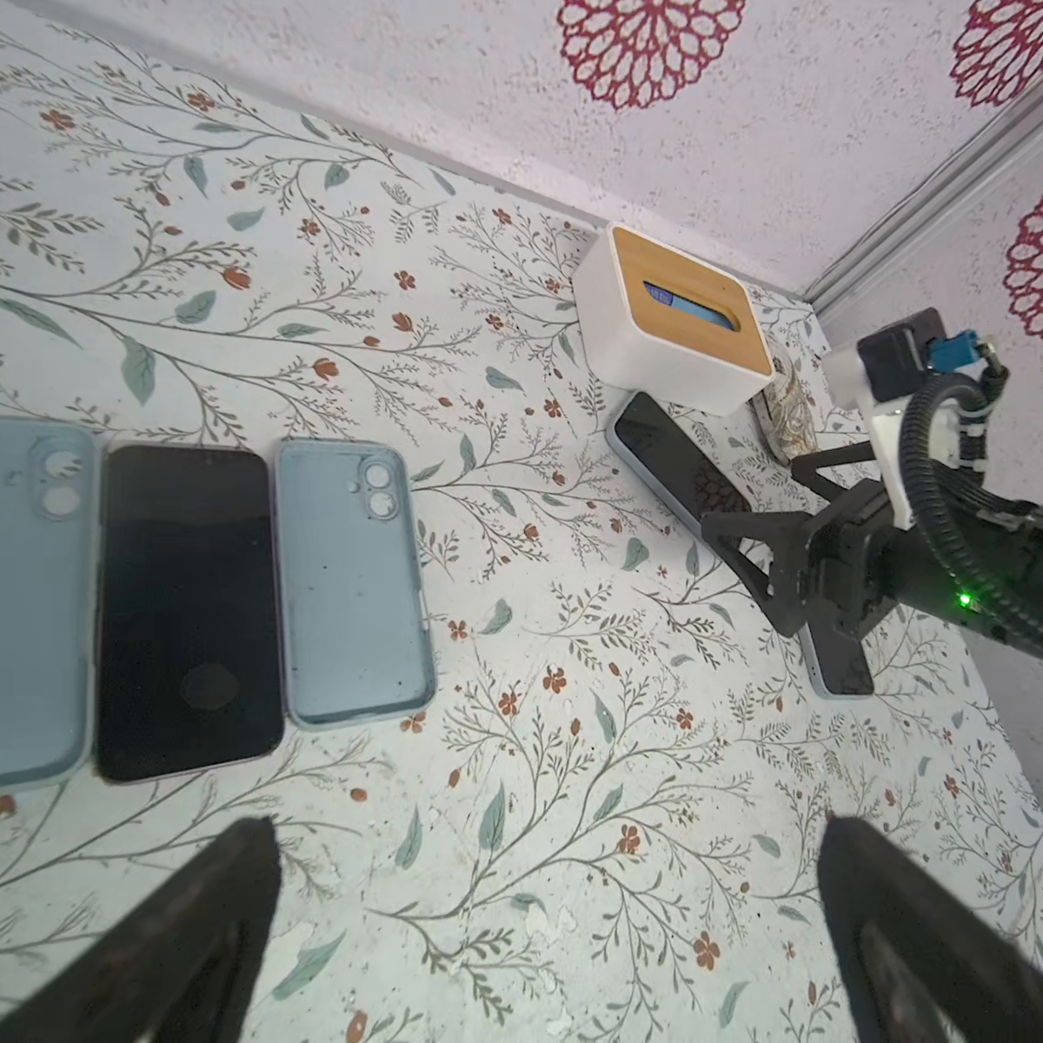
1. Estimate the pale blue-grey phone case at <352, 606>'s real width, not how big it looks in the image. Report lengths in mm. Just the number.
71
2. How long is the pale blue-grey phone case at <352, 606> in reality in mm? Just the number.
149
